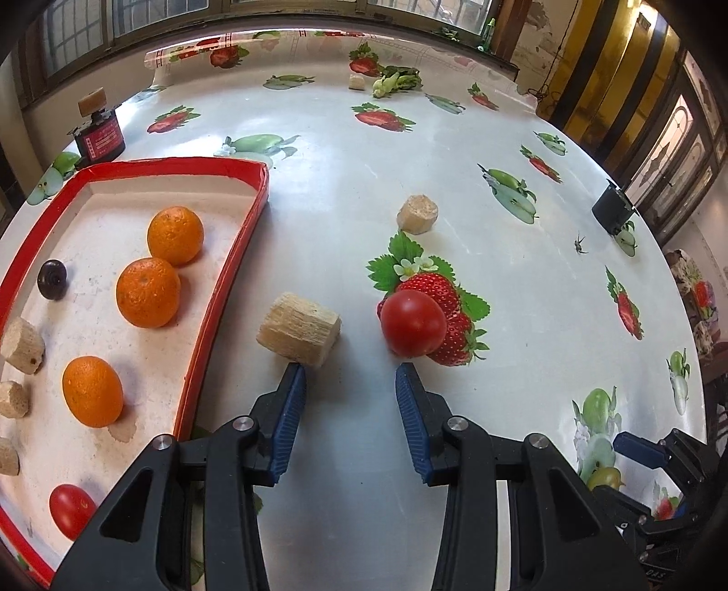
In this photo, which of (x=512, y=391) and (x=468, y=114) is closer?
(x=512, y=391)

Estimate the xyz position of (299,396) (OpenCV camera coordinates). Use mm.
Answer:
(-20, 39, 107)

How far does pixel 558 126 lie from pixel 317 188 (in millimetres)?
1509

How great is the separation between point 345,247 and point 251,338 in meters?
0.079

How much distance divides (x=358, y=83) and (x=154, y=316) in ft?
1.367

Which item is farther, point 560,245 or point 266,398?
point 560,245

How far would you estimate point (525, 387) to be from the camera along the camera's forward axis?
13.9 cm

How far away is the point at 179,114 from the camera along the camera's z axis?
260 mm

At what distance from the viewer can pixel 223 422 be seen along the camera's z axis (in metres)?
0.110

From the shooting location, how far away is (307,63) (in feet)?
1.249

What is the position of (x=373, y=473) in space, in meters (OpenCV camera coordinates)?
(0.011, 0.079, 0.108)

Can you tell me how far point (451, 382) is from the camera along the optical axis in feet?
0.447

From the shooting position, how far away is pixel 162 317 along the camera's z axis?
0.371 feet

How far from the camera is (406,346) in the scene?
0.414ft

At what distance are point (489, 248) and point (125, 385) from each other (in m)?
0.254

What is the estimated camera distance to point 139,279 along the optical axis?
0.104 metres

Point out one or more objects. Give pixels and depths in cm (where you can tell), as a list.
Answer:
- beige cork-like chunk (299,330): 11.4 cm
- dark grape (53,278)
- small tomato (71,509)
- red-rimmed tray (219,164): 16.0 cm
- dark red jar (100,137)
- red tomato (413,324): 12.3 cm

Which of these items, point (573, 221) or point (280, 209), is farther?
point (573, 221)
